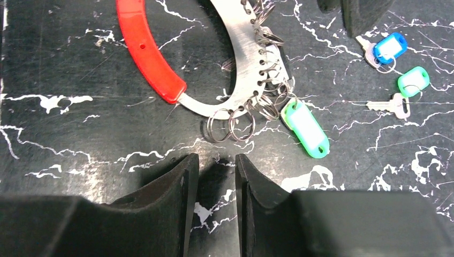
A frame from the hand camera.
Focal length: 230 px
what's the camera-frame offset from the green-tagged key seen at [298, 119] to the blue-tagged key seen at [390, 48] (left/right, up/down, forward/back)? Use inches. Count right and down and forward as positive. Format: JSON -> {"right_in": 4.1, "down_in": -2.8, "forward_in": 1.9}
in the frame, does the green-tagged key seen at [298, 119] sit left or right of the red grip? Format: JSON -> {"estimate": "right"}
Which way along the image's horizontal axis does the red grip need to go to meet the green key seen at [413, 81]? Reply with left or right. Format: JSON -> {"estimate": "right"}
